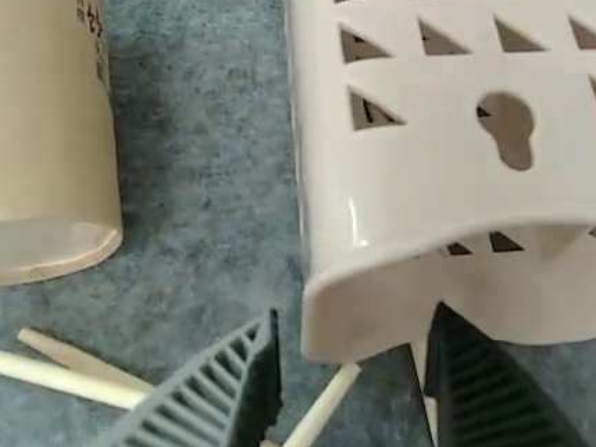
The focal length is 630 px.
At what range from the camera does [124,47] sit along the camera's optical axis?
7.68 inches

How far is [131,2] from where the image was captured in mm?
199

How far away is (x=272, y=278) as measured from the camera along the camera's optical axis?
17.6cm

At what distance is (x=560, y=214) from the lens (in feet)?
0.344

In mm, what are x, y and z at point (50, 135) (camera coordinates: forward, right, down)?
(142, -53, -19)

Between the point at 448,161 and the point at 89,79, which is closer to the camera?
the point at 448,161

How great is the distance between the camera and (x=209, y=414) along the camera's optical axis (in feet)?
0.325

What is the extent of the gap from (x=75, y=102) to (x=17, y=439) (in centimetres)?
8.4

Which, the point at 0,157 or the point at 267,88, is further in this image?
the point at 267,88

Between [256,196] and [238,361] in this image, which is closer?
[238,361]

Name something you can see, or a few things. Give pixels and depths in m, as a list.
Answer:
- paper cup (7, 99): 0.138 m

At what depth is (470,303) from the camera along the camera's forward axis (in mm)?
168

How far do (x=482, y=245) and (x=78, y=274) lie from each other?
110 millimetres

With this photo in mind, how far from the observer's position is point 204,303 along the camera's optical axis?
0.572 feet

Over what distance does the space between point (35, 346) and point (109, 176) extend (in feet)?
0.157

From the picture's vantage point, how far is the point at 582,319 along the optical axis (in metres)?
0.166

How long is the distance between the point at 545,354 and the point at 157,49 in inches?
5.59

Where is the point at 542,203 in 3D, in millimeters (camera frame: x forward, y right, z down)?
(105, 41, -3)
